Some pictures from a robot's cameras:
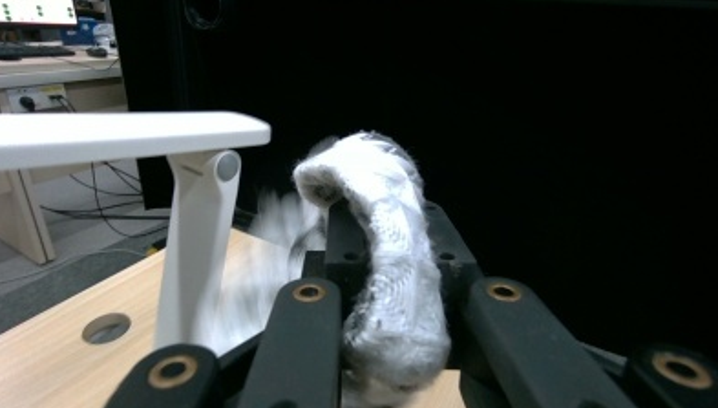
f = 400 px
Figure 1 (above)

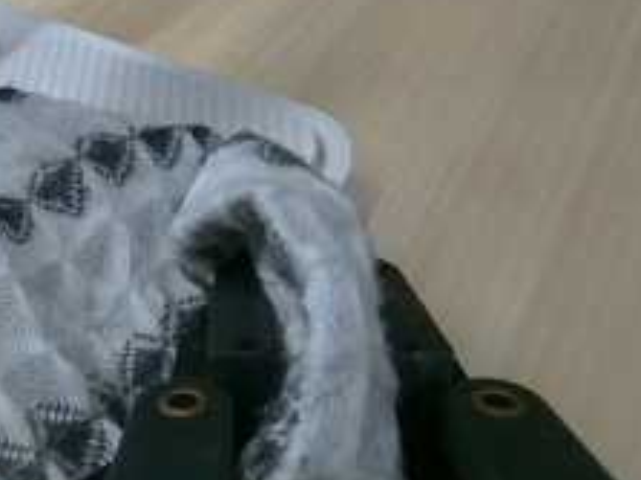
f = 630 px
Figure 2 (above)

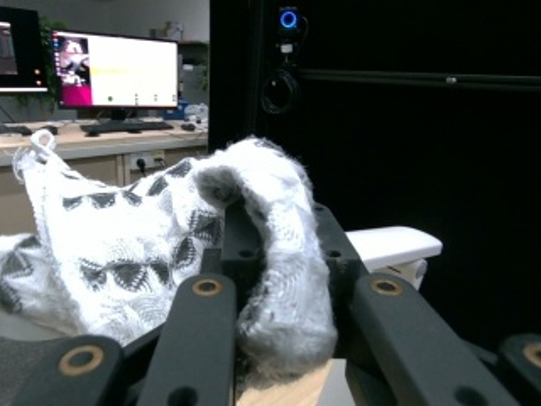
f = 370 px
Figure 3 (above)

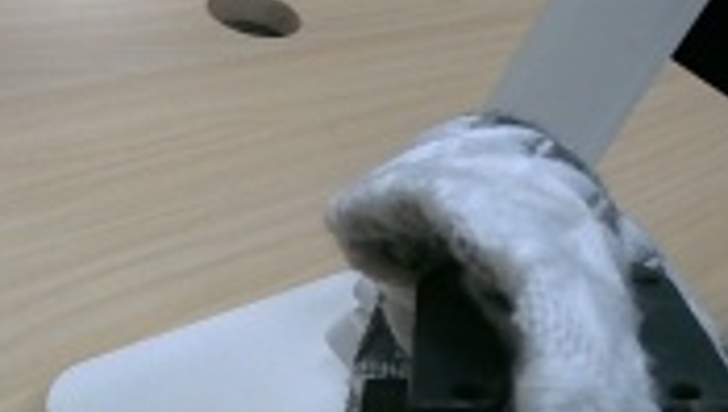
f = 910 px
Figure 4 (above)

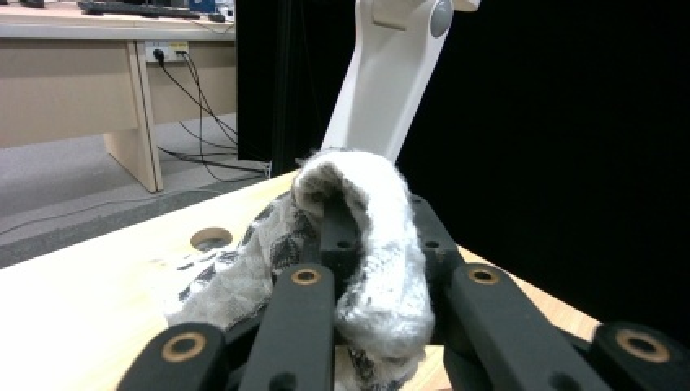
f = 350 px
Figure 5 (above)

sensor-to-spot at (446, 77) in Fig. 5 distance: 1.081 m
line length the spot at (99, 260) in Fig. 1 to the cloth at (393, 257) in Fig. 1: 1.856 m
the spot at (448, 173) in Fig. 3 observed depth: 1.142 m
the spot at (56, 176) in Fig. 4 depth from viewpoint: 0.350 m
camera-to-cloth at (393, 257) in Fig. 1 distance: 0.078 m
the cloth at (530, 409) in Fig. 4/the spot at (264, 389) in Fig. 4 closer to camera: the cloth at (530, 409) in Fig. 4
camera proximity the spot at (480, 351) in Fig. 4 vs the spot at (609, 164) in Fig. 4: the spot at (480, 351) in Fig. 4
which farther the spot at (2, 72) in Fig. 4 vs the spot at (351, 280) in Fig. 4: the spot at (2, 72) in Fig. 4
